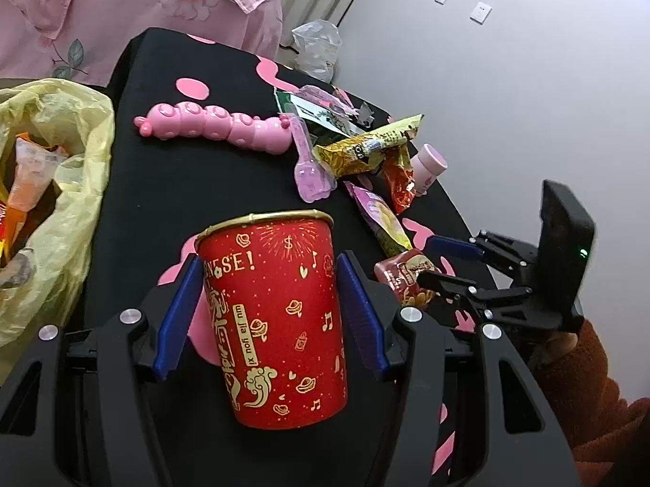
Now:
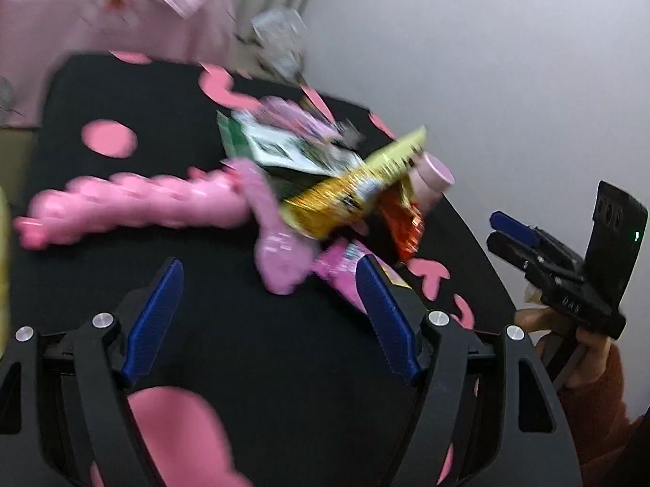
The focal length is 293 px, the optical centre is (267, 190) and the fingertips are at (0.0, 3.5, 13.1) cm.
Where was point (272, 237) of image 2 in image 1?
[305, 163]
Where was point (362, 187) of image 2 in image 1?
[368, 143]
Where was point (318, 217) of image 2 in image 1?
[336, 158]
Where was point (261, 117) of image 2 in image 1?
[300, 95]
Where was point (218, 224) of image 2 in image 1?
[270, 148]
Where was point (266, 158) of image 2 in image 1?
[304, 116]
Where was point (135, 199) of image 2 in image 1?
[217, 118]
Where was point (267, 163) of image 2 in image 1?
[305, 118]
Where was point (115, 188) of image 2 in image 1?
[203, 110]
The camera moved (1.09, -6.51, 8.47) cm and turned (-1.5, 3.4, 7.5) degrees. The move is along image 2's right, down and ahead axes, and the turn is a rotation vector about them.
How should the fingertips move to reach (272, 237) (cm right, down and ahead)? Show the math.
Match in image 1: (305, 163)
Lens distortion: small
Without the rotation = (305, 163) rotated by (1.5, -3.4, -7.5) degrees = (283, 152)
Disparity in y = 152 - 237 = -85 px
Pixels from centre = 152 - 190 = -38 px
Depth = (focal length * move down - pixels from centre * move ahead) / disparity = (293 * (-6.51) - (-38) * 8.47) / (-85) = (-1907.43 - (-321.86)) / (-85) = -1585.57 / (-85) = 18.7 cm
Right of the camera = (x - centre x) * depth / focal length = (272 - 267) * 18.7 / 293 = 0.3 cm
Down from the camera = (y - centre y) * depth / focal length = (237 - 190) * 18.7 / 293 = 3.0 cm
Offset = (right, down, depth) - fingertips = (0.3, 3.0, 18.7) - (0.0, 3.5, 13.1) = (0.3, -0.5, 5.6) cm
Would the fingertips close on that exact spot? no
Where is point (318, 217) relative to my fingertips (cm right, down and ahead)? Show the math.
Match in image 1: (336, 158)
Lens distortion: small
Without the rotation = (336, 158) rotated by (1.5, -3.4, -7.5) degrees = (313, 143)
Disparity in y = 143 - 217 = -74 px
Pixels from centre = 143 - 190 = -47 px
Depth = (focal length * move down - pixels from centre * move ahead) / disparity = (293 * (-6.51) - (-47) * 8.47) / (-74) = (-1907.43 - (-398.09)) / (-74) = -1509.34 / (-74) = 20.4 cm
Right of the camera = (x - centre x) * depth / focal length = (318 - 267) * 20.4 / 293 = 3.6 cm
Down from the camera = (y - centre y) * depth / focal length = (217 - 190) * 20.4 / 293 = 1.9 cm
Offset = (right, down, depth) - fingertips = (3.6, 1.9, 20.4) - (0.0, 3.5, 13.1) = (3.6, -1.6, 7.3) cm
Would the fingertips close on that exact spot? no
